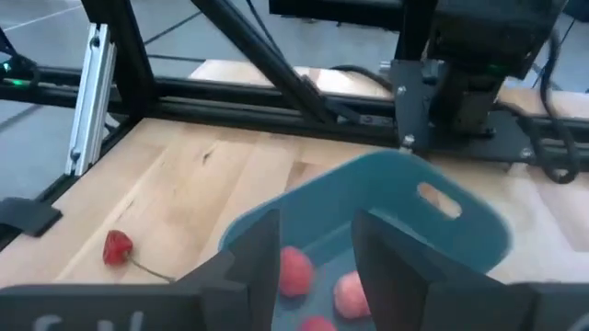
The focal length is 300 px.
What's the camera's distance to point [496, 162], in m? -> approximately 0.305 metres
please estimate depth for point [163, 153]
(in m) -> approximately 0.319 metres
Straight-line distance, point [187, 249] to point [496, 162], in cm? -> approximately 30.7 centimetres
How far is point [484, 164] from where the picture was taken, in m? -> approximately 0.302 metres
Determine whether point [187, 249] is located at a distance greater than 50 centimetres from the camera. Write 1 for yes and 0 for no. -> 0
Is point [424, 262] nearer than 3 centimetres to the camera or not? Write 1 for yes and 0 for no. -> 0
